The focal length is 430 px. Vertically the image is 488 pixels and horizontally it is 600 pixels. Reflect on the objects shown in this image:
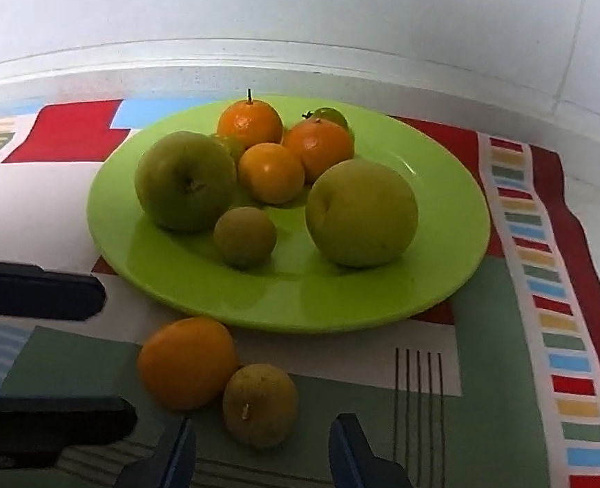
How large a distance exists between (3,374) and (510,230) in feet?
0.938

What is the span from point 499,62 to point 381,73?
0.098 meters

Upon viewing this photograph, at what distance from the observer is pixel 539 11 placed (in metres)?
0.256

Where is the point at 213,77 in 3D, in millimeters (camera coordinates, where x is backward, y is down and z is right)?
(-321, -136, -67)

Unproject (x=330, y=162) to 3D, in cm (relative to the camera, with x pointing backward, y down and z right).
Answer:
(-23.7, -4.6, 1.7)

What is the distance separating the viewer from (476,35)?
0.929 feet

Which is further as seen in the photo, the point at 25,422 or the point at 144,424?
the point at 144,424

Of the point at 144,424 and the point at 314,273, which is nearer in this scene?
the point at 144,424

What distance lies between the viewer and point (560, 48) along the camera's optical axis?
0.271 meters

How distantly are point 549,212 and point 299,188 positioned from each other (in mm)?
178

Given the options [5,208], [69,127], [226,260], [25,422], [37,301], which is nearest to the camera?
[25,422]

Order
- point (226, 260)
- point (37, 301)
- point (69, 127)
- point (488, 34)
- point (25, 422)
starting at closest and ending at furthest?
point (25, 422) → point (37, 301) → point (226, 260) → point (488, 34) → point (69, 127)

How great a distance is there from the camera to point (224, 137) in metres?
0.250

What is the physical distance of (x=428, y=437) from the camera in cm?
14.1

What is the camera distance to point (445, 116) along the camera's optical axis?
31.4 centimetres

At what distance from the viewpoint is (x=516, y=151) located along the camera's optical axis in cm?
29.1

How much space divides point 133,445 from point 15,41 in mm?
397

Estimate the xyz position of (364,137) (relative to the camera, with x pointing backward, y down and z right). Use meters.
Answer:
(-0.289, -0.075, 0.046)

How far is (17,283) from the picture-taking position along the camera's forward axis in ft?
0.374

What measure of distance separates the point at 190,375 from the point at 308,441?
0.157ft

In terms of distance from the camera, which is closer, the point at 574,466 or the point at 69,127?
the point at 574,466

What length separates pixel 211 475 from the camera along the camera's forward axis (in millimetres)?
125

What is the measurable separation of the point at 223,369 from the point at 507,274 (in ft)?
0.534
